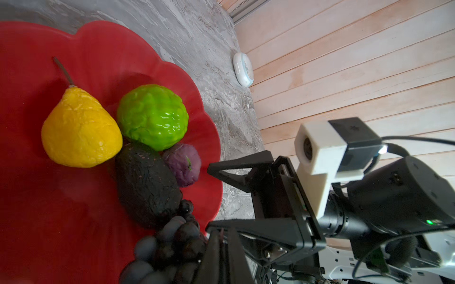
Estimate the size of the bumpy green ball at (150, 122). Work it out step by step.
Real span ~ 6.2 cm
Edges: (141, 142), (166, 88)
Apparent span = sqrt((166 - 141)**2 + (142 - 88)**2) = 60 px
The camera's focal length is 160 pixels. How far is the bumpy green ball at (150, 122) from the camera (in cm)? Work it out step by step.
Depth = focal length * real span / apparent span = 160 * 6.2 / 60 = 16.5 cm
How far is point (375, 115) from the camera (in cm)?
54.9
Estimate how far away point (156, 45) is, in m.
0.265
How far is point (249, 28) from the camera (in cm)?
64.9
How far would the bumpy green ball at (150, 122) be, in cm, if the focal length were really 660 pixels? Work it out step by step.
Depth = focal length * real span / apparent span = 660 * 6.2 / 60 = 68.2 cm
